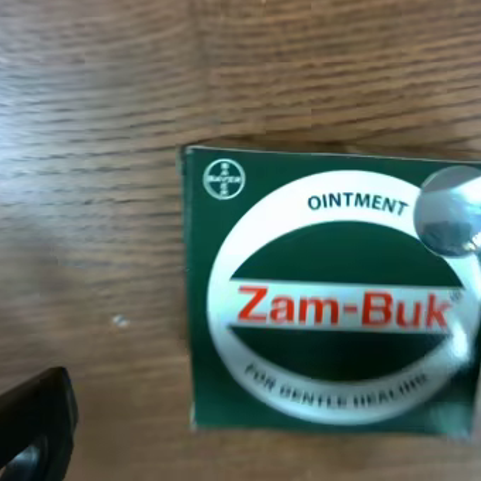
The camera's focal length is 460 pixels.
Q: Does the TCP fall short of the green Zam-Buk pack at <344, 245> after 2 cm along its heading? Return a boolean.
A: False
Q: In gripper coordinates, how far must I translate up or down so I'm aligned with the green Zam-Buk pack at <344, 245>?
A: 3.0 cm up
